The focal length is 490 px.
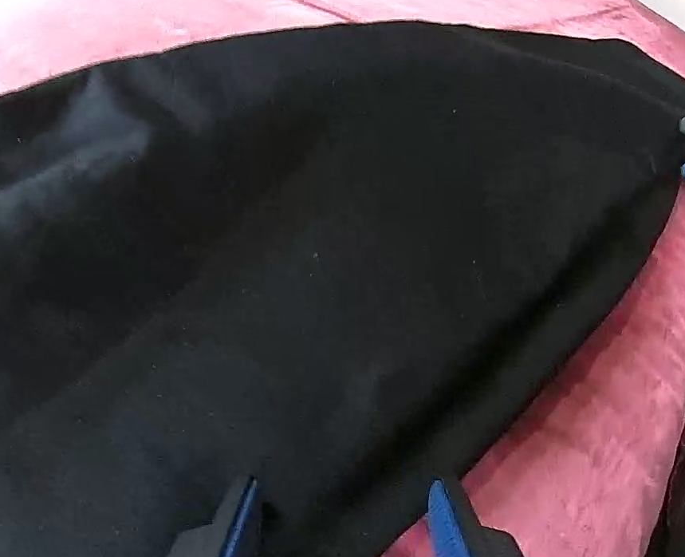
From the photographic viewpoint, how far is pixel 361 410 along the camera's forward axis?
0.13 metres

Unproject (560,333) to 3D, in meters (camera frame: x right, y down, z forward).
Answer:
(0.084, 0.019, 0.177)

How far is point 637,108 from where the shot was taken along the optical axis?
0.28m

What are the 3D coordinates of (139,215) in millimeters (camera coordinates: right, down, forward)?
(-62, -21, 143)

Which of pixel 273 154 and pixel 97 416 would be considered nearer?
pixel 97 416

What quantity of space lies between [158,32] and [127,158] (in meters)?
0.17

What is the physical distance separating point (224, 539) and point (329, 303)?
8.4cm

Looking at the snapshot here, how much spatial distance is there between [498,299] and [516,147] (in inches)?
3.50

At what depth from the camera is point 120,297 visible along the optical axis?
13.4cm

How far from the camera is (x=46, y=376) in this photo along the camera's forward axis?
0.12 m

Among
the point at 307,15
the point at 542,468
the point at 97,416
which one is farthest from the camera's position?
the point at 307,15

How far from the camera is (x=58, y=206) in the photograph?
0.13 meters

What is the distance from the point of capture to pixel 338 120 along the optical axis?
0.627 feet

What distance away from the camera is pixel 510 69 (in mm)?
243

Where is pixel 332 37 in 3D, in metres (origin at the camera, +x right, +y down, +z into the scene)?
(-0.005, -0.116, 0.216)

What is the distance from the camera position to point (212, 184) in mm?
160

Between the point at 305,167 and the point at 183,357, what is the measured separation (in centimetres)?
8.4

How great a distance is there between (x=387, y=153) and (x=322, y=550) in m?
0.14

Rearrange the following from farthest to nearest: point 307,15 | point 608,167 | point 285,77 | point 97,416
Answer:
point 307,15, point 608,167, point 285,77, point 97,416

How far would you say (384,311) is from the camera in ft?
0.51

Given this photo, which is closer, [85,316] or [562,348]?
[85,316]

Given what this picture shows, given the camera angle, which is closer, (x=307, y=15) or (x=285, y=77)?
(x=285, y=77)

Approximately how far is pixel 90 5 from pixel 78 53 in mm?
91
